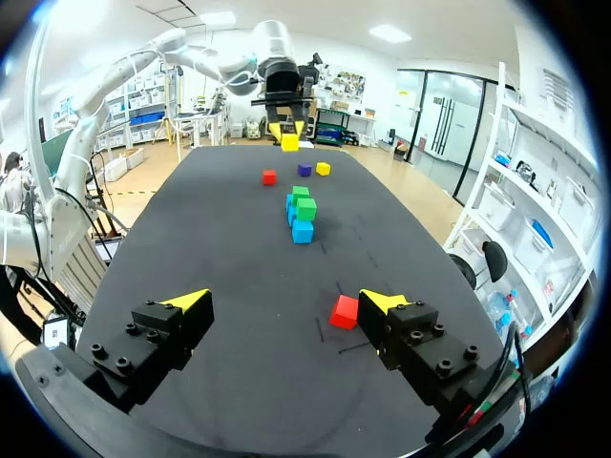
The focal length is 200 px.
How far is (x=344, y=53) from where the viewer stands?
3313 mm

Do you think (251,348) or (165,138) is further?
(165,138)

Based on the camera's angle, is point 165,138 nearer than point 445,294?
No

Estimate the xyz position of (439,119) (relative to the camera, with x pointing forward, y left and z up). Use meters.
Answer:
(2.895, -3.007, 2.103)

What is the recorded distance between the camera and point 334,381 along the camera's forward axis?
0.548ft

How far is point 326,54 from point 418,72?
2.218 metres

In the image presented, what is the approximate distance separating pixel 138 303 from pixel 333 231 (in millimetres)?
359

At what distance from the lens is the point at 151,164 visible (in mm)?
2472

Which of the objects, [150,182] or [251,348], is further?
[150,182]

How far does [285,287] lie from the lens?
27.1cm

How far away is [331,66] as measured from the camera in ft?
11.501

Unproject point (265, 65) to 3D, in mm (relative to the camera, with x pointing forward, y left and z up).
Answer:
(354, 60, 358)

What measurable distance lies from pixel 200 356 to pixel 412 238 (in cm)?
45.0

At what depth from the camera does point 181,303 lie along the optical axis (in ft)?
0.255

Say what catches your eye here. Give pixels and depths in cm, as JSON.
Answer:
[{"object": "red cube", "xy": [345, 310], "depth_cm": 21.5}]

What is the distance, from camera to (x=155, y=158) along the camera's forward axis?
8.746ft

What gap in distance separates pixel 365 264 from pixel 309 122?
4.038m

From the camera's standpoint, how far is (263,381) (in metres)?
0.163
